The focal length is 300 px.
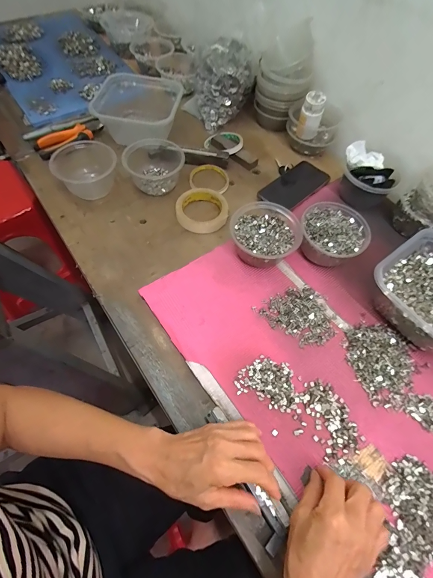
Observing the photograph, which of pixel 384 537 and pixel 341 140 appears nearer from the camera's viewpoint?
pixel 384 537

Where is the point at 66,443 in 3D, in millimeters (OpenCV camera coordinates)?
(-169, 174, 333)

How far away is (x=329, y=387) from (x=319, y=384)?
0.013m

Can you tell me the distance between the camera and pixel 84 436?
333mm

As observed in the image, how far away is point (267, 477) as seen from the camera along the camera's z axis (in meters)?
0.303

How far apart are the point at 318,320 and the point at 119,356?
2.702 ft

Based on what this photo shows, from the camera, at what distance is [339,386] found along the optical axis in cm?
41.8

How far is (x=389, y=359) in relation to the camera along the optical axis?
1.395ft

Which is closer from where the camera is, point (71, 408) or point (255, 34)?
point (71, 408)

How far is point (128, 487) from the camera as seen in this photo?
511mm

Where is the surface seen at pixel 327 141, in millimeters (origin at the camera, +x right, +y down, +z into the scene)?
(244, -326, 656)

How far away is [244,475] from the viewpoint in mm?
302

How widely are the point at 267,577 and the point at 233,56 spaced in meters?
0.873

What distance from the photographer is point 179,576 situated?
0.463m

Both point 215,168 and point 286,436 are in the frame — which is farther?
point 215,168

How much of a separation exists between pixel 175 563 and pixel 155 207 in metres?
0.608

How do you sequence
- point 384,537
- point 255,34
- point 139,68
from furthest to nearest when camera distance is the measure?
1. point 139,68
2. point 255,34
3. point 384,537

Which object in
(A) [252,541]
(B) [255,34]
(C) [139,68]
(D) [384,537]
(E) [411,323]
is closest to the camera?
(D) [384,537]

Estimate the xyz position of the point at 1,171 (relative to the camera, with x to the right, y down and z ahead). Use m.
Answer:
(-0.657, -0.360, 0.906)

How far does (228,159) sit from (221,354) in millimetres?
428

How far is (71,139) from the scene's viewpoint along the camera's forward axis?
63.4 cm

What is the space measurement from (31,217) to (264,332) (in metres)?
0.833

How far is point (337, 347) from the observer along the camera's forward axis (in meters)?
0.447
